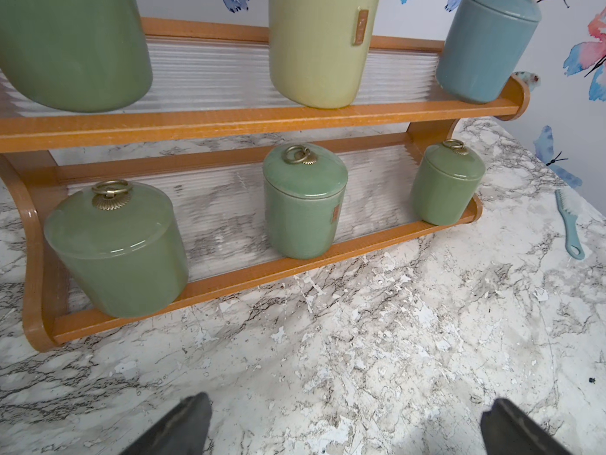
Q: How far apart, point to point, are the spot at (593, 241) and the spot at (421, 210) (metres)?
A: 0.349m
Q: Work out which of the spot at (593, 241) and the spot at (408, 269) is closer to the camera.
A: the spot at (408, 269)
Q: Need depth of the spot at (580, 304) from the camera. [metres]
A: 0.350m
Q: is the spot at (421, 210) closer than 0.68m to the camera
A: yes
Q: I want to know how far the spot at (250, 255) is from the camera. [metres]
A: 0.331m
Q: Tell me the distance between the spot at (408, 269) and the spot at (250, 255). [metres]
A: 0.192m
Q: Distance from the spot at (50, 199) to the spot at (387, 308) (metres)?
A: 0.344m
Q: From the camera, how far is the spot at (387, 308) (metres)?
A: 0.316m
